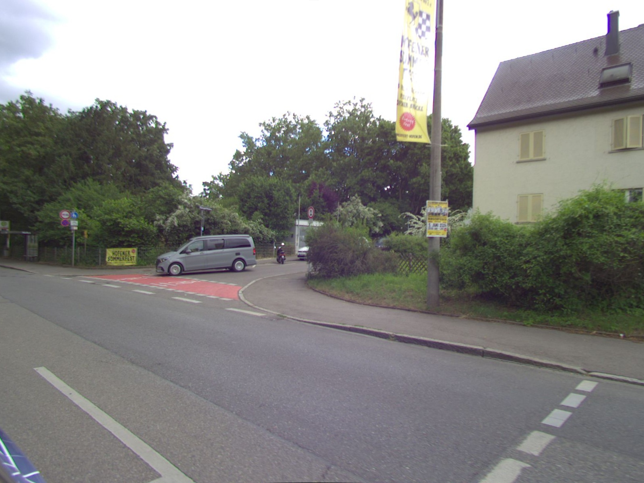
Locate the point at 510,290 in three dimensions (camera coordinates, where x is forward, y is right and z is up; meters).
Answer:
(8.90, 4.15, -1.04)

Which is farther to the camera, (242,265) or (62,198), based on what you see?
(62,198)

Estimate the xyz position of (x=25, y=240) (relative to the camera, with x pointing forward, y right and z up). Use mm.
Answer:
(34148, -25458, 82)

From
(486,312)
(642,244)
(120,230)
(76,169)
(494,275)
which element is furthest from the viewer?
(76,169)

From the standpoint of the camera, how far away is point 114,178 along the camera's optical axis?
33.1m

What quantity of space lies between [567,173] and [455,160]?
29312mm

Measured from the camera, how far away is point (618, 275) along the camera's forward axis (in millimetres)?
7904

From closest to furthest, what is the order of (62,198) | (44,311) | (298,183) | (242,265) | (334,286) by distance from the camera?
(44,311) → (334,286) → (242,265) → (62,198) → (298,183)

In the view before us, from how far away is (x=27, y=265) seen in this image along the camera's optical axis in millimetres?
31100

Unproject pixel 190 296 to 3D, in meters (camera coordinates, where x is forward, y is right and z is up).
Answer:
(13.81, -4.55, -1.83)

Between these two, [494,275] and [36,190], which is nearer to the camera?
[494,275]

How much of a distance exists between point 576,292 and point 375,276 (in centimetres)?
749

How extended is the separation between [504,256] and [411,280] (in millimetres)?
3941

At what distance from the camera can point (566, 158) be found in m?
18.1

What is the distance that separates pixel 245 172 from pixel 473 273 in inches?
2434

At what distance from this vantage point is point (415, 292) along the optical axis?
36.4 ft

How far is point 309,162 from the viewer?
5602 centimetres

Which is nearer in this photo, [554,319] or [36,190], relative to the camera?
[554,319]

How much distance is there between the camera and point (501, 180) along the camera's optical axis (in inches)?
784

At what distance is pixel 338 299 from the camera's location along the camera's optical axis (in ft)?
39.8

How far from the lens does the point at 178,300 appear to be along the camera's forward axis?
1272 centimetres

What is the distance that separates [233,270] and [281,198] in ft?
38.8

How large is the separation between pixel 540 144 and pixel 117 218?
23078mm
